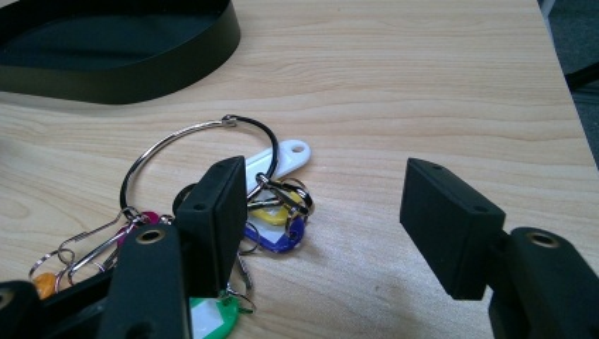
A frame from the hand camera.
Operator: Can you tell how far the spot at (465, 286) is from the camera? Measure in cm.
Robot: About 7.3 centimeters.
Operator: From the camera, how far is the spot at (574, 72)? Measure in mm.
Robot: Depth: 1043 millimeters.
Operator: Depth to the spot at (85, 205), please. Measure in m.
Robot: Approximately 0.169 meters.
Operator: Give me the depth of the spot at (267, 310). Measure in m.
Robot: I'd say 0.120 meters.
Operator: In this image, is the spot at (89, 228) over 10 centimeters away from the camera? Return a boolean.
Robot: true
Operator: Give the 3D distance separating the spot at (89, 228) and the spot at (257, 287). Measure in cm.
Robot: Somewhere around 9.9 centimeters.
